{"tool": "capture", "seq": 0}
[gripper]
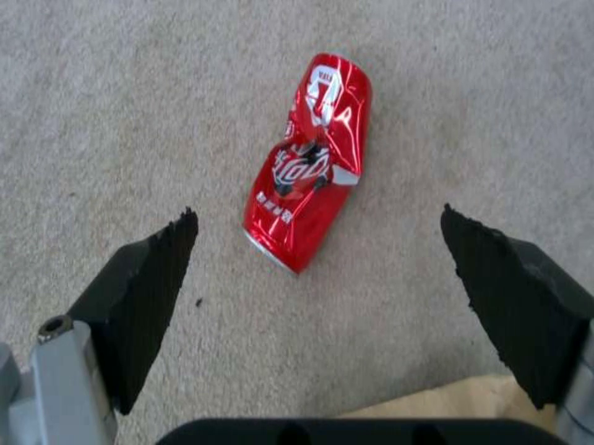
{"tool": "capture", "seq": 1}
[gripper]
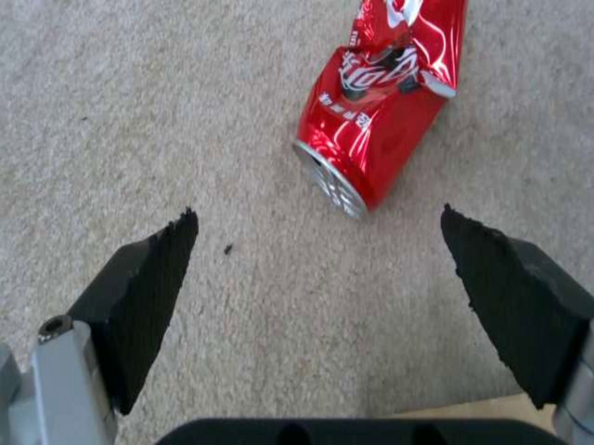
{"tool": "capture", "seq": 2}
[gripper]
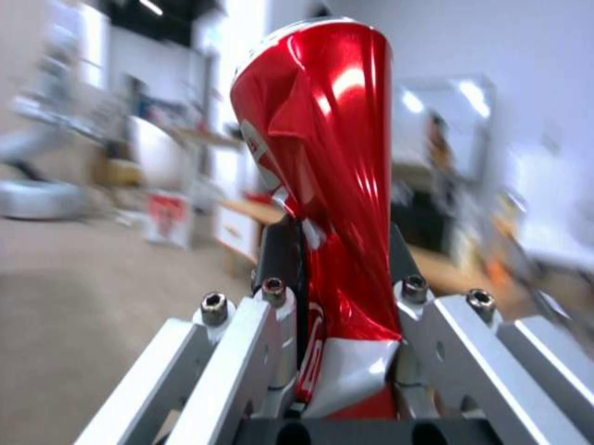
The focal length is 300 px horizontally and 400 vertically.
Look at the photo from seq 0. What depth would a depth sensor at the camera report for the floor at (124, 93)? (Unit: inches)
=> 11.9 inches.
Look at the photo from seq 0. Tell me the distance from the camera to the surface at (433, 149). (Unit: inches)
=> 9.7 inches.
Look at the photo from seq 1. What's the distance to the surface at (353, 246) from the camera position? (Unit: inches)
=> 6.8 inches.
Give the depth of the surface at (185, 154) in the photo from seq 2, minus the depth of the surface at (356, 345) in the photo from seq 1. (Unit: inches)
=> 102.8 inches.
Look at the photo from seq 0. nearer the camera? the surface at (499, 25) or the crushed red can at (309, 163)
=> The crushed red can at (309, 163).
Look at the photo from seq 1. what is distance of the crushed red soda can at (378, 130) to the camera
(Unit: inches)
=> 5.6 inches.
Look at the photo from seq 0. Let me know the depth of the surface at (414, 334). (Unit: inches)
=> 8.4 inches.
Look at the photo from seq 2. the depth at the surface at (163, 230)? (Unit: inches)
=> 95.9 inches.
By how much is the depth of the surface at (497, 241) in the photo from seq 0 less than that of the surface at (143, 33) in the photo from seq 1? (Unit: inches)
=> 6.2 inches.
